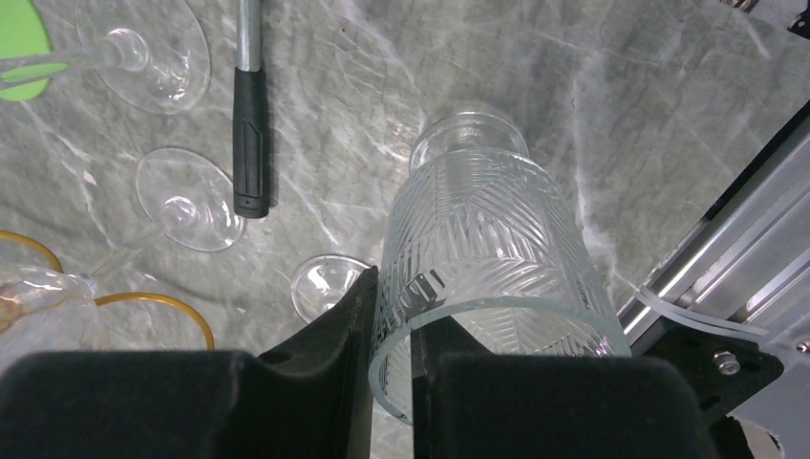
A gripper closing on the black handle needs an opening of about 1.8 centimeters.
